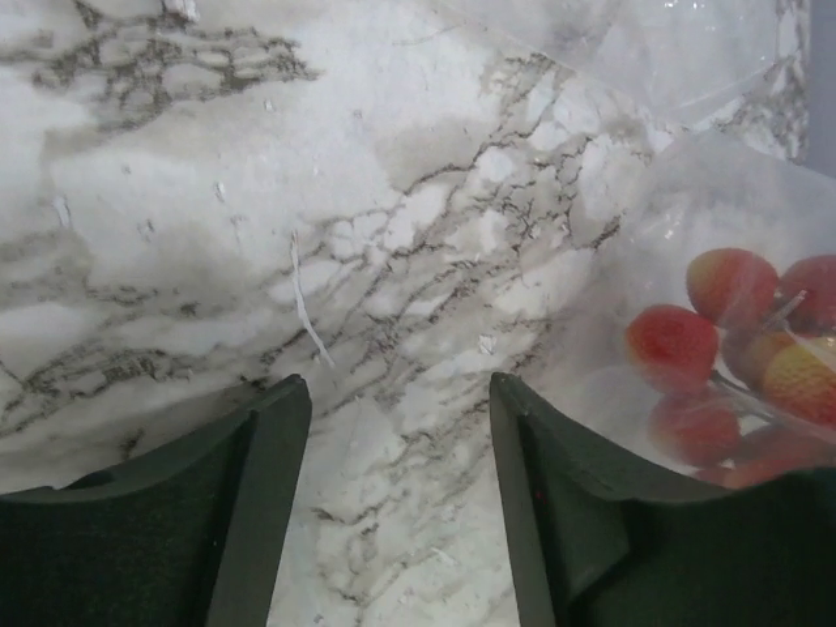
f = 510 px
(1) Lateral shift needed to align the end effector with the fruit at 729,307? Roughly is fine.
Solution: 13cm right.
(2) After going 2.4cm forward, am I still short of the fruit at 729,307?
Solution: Yep.
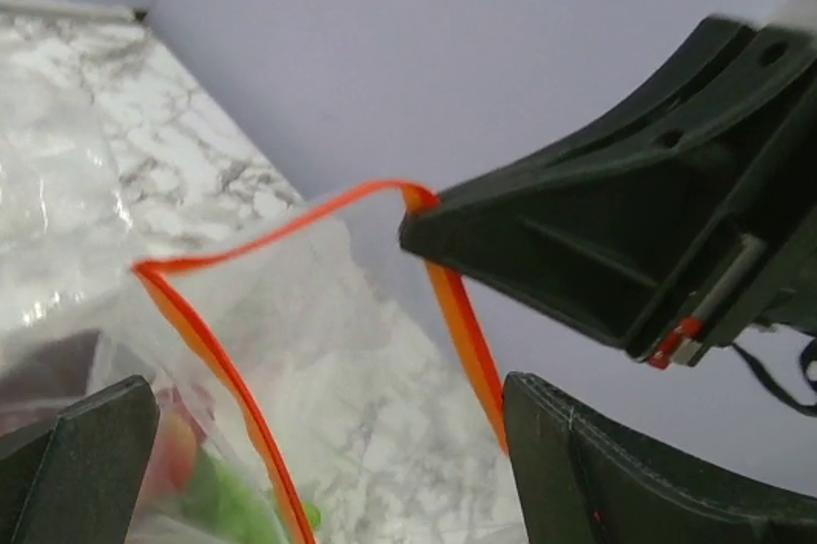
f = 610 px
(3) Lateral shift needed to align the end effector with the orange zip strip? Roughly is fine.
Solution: 5cm right.
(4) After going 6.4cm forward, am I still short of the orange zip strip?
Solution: Nope.
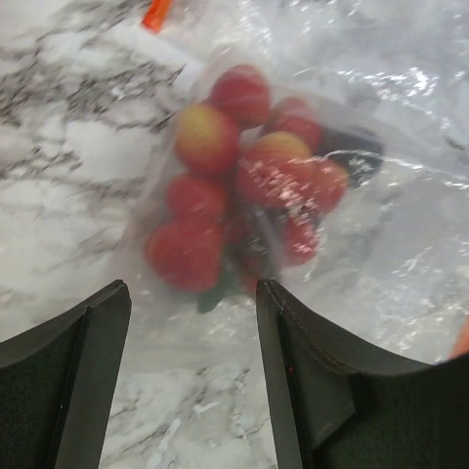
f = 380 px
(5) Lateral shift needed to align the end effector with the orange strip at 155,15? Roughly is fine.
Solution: 3cm left.
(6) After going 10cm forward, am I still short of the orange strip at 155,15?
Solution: Yep.
